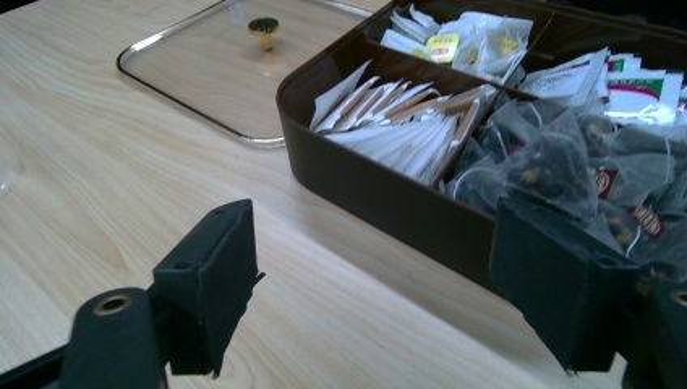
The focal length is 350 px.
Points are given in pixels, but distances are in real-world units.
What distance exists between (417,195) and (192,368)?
0.145 meters

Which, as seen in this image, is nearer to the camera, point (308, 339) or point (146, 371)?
point (146, 371)

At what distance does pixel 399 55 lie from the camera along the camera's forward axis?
286 mm

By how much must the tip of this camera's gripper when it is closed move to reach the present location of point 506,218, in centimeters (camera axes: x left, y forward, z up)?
(-3.4, -2.0, 0.0)

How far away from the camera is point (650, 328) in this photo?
0.061m

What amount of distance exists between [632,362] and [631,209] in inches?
6.15

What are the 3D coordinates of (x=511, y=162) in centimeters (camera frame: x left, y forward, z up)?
(-9.6, 20.0, 1.8)

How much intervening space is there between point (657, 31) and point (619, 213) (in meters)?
0.205

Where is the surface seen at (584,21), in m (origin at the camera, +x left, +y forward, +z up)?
(-0.210, 0.304, 0.150)

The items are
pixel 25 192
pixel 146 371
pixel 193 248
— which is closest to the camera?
pixel 146 371

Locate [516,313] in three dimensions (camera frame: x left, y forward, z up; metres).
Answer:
(-0.101, 0.205, -0.070)

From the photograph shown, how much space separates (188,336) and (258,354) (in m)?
0.142

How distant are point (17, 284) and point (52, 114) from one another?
0.183 meters

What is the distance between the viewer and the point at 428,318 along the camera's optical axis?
20.4 cm

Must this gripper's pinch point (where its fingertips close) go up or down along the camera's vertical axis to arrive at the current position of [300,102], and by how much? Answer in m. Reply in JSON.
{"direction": "up", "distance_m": 0.071}

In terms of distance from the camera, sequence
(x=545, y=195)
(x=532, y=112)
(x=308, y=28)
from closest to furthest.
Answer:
(x=545, y=195) → (x=532, y=112) → (x=308, y=28)

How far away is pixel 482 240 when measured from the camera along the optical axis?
0.185 m

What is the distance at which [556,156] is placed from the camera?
0.188 metres

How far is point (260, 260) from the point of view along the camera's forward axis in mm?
230

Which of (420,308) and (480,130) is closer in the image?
(420,308)

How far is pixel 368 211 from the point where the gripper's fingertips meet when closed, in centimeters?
12.1

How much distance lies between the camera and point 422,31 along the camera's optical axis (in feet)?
1.046

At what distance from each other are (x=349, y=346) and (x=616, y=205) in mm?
163

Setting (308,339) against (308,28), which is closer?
(308,339)

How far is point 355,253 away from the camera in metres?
0.231

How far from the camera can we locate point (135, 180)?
27.5cm

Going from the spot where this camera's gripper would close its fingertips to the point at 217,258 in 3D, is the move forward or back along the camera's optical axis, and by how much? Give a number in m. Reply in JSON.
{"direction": "back", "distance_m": 0.039}
